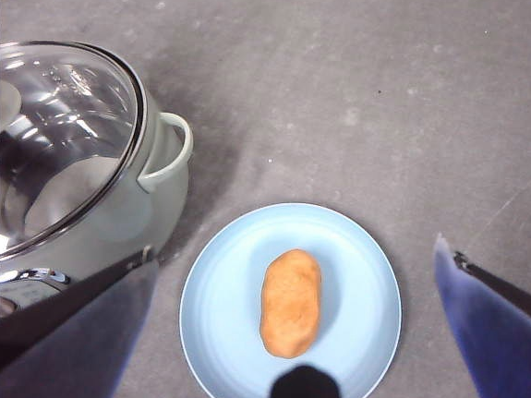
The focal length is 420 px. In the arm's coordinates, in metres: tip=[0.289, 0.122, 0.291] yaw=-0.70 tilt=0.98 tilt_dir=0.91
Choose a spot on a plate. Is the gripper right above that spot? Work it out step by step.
Plate: at (365, 282)
Where the gripper would land: (310, 390)
Error right in the image ≈ 0.053 m
Error up in the image ≈ 0.091 m
Image right, in the arm's axes = (cos(yaw), sin(yaw)) = (cos(-0.70), sin(-0.70)) = (0.765, -0.644)
Image up, in the arm's axes = (-sin(yaw), cos(yaw)) = (0.644, 0.765)
Move = error right × image right + error up × image up = 0.053 × (0.765, -0.644) + 0.091 × (0.644, 0.765) = (0.099, 0.035) m
New position = tip + move = (0.289, 0.122) + (0.099, 0.035) = (0.388, 0.157) m
Distance to move = √(0.099² + 0.035²) = 0.105 m
Lined up (within 0.02 m)? 0.105 ≥ 0.02, so no
